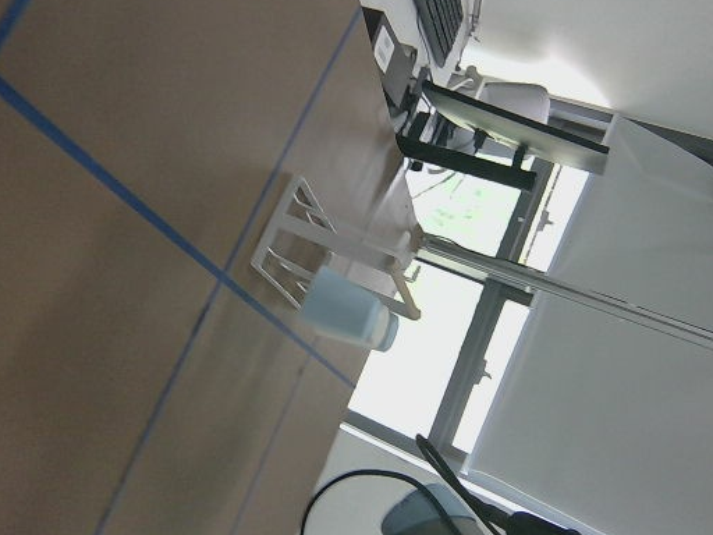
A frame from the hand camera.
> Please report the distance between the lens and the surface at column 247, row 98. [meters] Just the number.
0.67
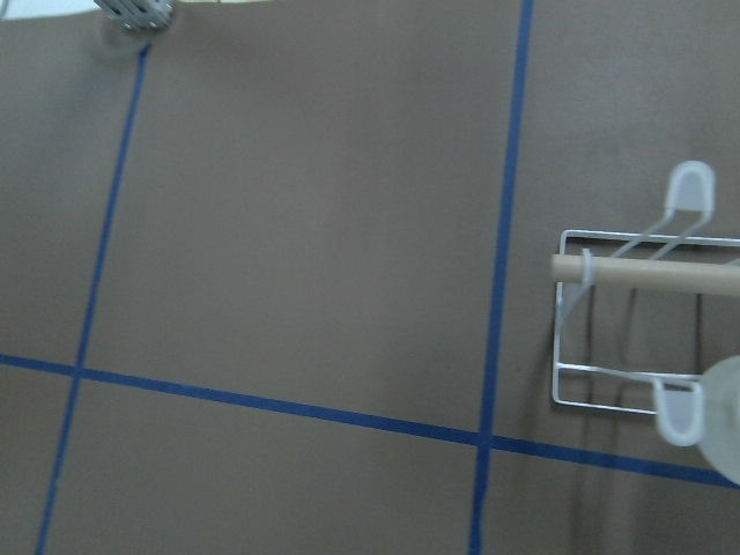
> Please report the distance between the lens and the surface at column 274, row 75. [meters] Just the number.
0.53
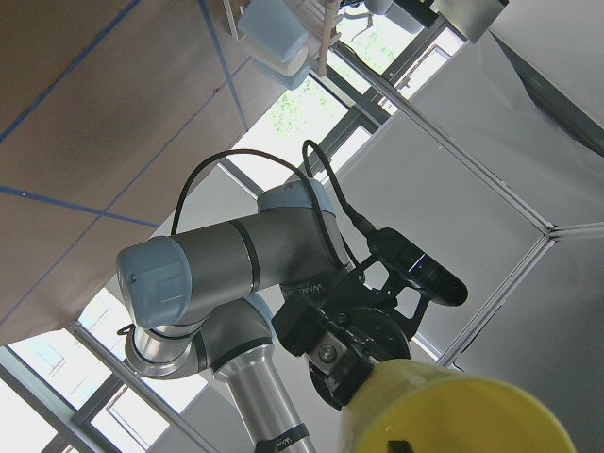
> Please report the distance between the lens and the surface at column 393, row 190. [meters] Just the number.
2.63
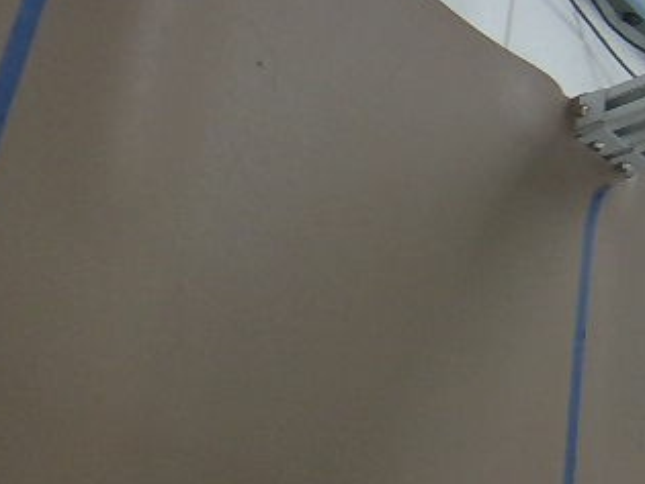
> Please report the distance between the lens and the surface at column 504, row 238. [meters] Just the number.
0.60
